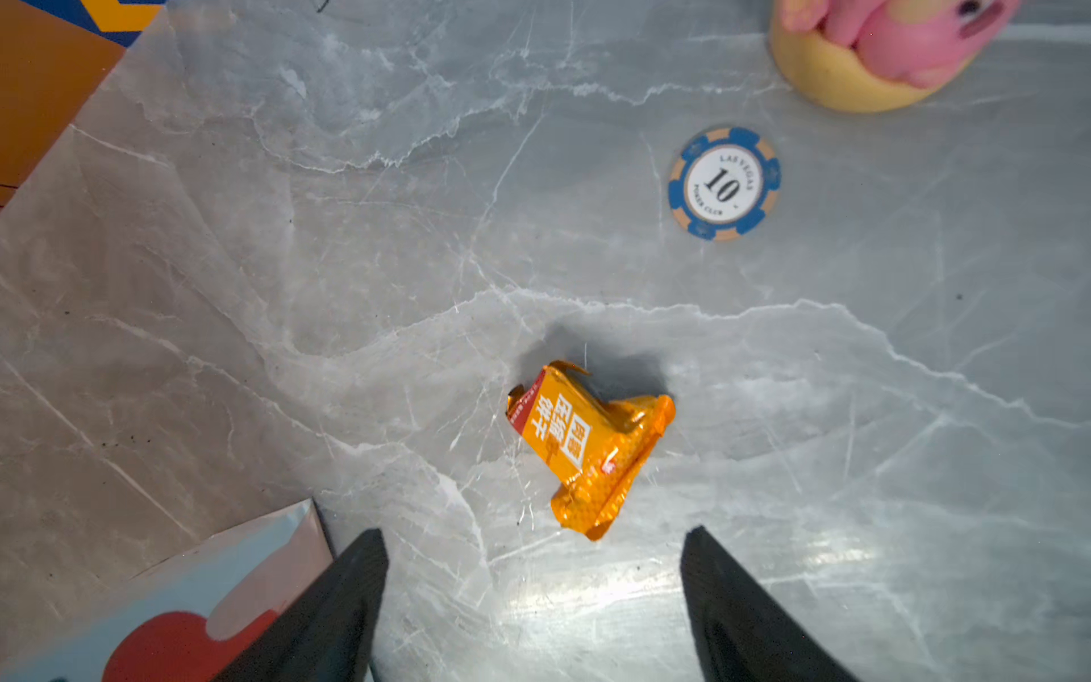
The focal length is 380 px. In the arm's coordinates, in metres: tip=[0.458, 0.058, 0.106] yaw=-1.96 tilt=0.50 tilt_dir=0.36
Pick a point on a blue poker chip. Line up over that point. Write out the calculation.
Blue poker chip: pixel (725, 176)
Going straight down, the gripper lands at: (584, 447)
Offset right in the picture ~ 0.050 m
Offset up in the picture ~ 0.102 m
Picture right, in the arm's axes = (cos(yaw), sin(yaw)) = (cos(-1.96), sin(-1.96)) = (-0.379, -0.925)
Picture up, in the arm's axes = (-sin(yaw), cos(yaw)) = (0.925, -0.379)
Move = offset right * picture right + offset up * picture up = 0.050 * (-0.379, -0.925) + 0.102 * (0.925, -0.379) = (0.075, -0.085) m
New position = tip + move = (0.458, 0.058) + (0.075, -0.085) = (0.533, -0.027) m
Length of the move = sqrt(0.075**2 + (-0.085)**2) = 0.113 m
Already lined up (within 0.02 m)? 0.113 >= 0.02, so no
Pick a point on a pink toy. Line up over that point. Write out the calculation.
Pink toy: pixel (915, 41)
Going straight down, the gripper lands at: (584, 447)
Offset right in the picture ~ 0.095 m
Offset up in the picture ~ 0.125 m
Picture right, in the arm's axes = (cos(yaw), sin(yaw)) = (cos(-1.96), sin(-1.96)) = (-0.379, -0.925)
Picture up, in the arm's axes = (-sin(yaw), cos(yaw)) = (0.925, -0.379)
Move = offset right * picture right + offset up * picture up = 0.095 * (-0.379, -0.925) + 0.125 * (0.925, -0.379) = (0.080, -0.135) m
New position = tip + move = (0.458, 0.058) + (0.080, -0.135) = (0.538, -0.077) m
Length of the move = sqrt(0.080**2 + (-0.135)**2) = 0.157 m
Already lined up (within 0.02 m)? 0.157 >= 0.02, so no
